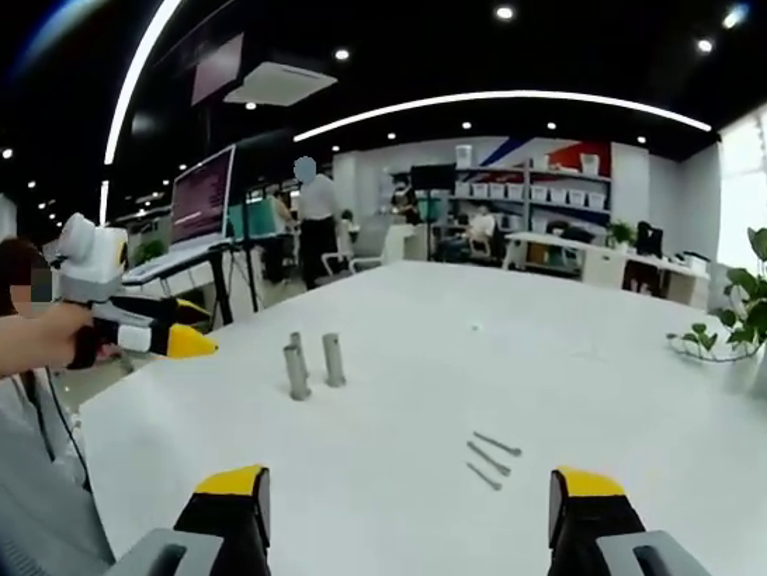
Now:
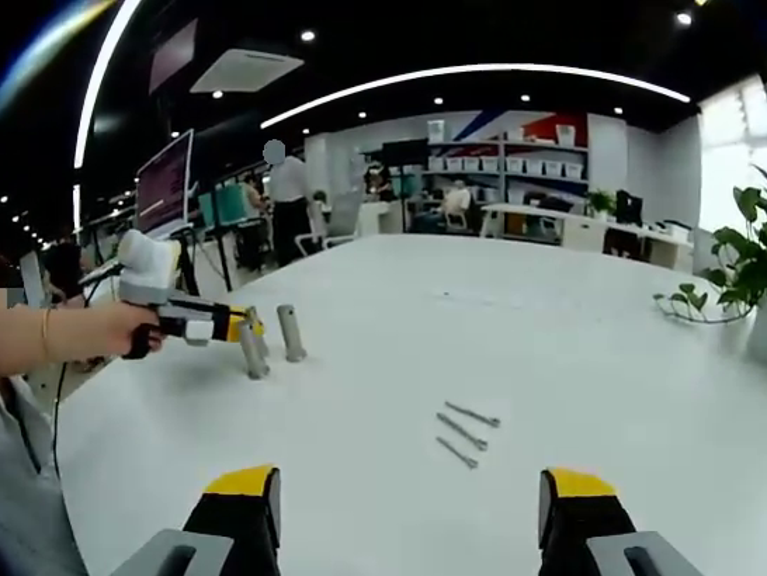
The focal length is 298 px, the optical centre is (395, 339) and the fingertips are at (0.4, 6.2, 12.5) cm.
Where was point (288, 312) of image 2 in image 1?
[333, 340]
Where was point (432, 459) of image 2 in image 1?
[459, 482]
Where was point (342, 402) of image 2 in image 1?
[380, 427]
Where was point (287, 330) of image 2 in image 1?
[330, 357]
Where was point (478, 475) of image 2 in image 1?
[500, 498]
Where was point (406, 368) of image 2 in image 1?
[438, 399]
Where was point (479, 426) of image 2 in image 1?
[503, 454]
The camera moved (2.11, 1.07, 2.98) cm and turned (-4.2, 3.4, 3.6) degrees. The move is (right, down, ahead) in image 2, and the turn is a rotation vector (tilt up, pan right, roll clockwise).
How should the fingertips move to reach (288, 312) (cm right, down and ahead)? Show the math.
In image 1: (333, 340)
Lens distortion: too large to triangulate
Estimated depth ≈ 30.7 cm
Right of the camera ≈ -11.6 cm
Down from the camera ≈ -3.0 cm
Offset = (right, down, depth) - fingertips = (-11.6, -3.0, 30.7) - (0.4, 6.2, 12.5) = (-12.0, -9.2, 18.2) cm
Between the fingers? no
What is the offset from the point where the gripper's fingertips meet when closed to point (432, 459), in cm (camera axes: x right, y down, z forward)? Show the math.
In image 1: (459, 482)
Lens distortion: too large to triangulate
Estimated depth ≈ 20.2 cm
Right of the camera ≈ 2.7 cm
Down from the camera ≈ 8.6 cm
Offset = (right, down, depth) - fingertips = (2.7, 8.6, 20.2) - (0.4, 6.2, 12.5) = (2.3, 2.4, 7.7) cm
Between the fingers? no
